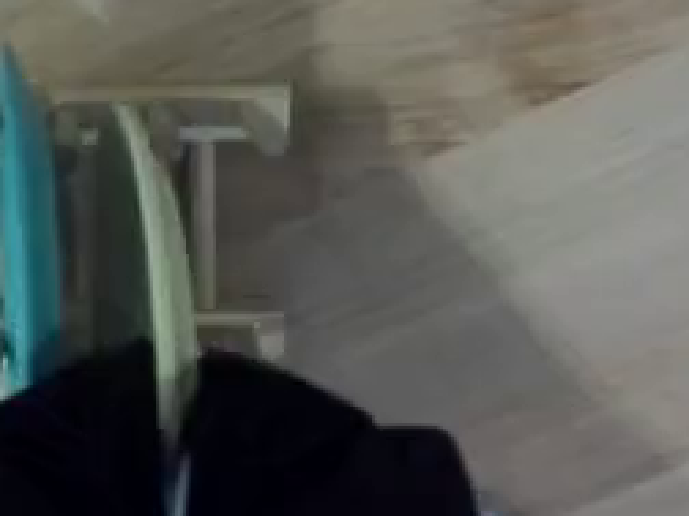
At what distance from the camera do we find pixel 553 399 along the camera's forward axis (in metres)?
0.35

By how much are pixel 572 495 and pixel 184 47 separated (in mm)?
201

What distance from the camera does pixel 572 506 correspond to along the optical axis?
36.1cm

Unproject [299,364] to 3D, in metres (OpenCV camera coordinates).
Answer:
(-0.015, 0.035, 0.325)

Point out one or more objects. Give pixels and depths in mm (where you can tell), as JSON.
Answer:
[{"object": "cream plate", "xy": [154, 255]}, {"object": "teal plate", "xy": [23, 227], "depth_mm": 197}]

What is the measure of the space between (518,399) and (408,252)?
0.07 metres

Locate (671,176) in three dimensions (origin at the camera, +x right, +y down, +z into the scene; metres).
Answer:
(0.099, -0.025, 0.335)

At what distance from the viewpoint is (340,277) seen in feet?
1.05

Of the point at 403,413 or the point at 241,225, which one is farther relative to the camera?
the point at 403,413

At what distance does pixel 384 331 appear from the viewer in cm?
32.9

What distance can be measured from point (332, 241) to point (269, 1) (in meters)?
0.08

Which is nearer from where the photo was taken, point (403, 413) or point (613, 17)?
point (613, 17)

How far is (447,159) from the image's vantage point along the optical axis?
0.32m

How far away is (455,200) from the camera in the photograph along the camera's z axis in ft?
1.06

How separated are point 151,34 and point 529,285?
14.4 cm

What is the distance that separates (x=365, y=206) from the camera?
317mm

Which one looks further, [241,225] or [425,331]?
[425,331]

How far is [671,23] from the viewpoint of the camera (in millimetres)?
322
